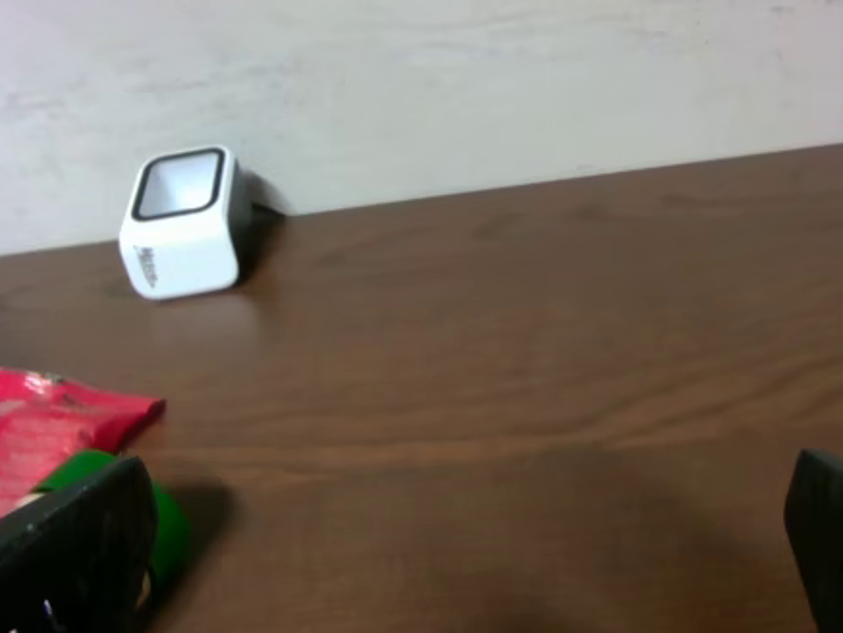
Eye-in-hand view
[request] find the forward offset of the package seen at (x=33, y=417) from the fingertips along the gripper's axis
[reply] 8.1 inches
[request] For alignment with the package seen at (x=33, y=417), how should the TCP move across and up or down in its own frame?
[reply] left: 9.3 inches, then down: 5.4 inches
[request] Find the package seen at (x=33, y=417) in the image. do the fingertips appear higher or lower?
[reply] lower
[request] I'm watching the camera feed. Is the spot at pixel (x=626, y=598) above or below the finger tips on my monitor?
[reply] below
